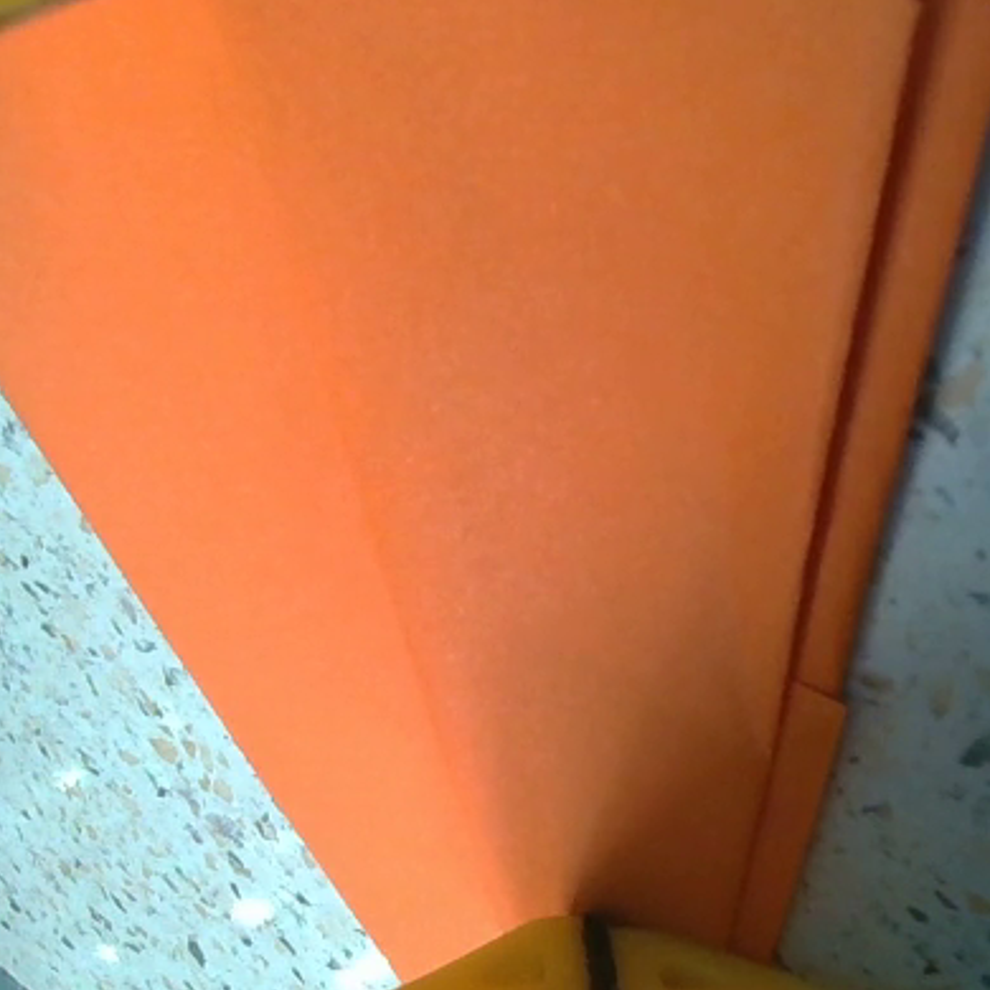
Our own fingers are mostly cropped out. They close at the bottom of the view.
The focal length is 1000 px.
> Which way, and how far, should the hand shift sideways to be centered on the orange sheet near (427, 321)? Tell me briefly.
Close to 14mm left.
